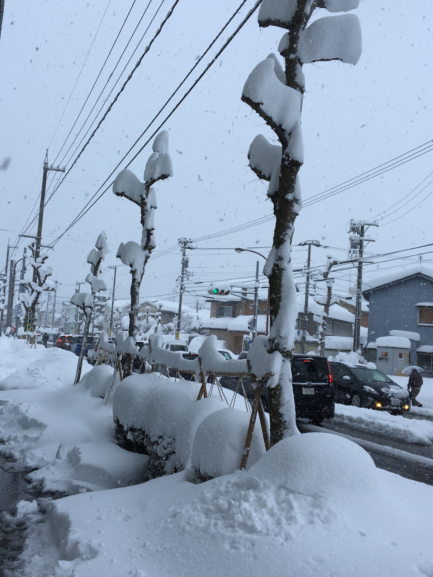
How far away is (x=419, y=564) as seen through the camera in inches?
104

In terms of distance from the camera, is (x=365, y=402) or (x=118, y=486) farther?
(x=365, y=402)

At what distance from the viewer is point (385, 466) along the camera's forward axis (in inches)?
294

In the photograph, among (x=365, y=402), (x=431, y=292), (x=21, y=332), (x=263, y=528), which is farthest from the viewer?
(x=21, y=332)

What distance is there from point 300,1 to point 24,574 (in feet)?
21.2

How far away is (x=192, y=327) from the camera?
58844mm

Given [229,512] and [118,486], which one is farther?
[118,486]

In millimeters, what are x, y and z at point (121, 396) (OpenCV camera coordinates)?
(-1517, 1723, 6750)

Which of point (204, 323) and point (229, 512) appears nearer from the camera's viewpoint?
point (229, 512)

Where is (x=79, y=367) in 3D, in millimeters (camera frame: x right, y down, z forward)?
(-4355, 2510, 13500)

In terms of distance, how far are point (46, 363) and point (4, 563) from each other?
15105mm

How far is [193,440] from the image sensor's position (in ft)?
15.6

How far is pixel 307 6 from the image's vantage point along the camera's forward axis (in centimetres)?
503

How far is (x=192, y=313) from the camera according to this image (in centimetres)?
6950

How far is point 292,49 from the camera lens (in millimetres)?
4996

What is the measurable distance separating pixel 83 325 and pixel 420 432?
75659 millimetres

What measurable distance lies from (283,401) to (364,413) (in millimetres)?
9267

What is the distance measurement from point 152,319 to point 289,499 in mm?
64400

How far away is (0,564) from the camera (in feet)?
12.4

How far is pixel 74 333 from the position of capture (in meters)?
69.8

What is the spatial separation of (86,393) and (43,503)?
4896 millimetres

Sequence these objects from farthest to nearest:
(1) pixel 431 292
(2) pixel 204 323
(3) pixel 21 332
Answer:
(2) pixel 204 323
(3) pixel 21 332
(1) pixel 431 292

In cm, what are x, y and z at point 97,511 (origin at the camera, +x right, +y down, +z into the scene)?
(-112, 211, 402)
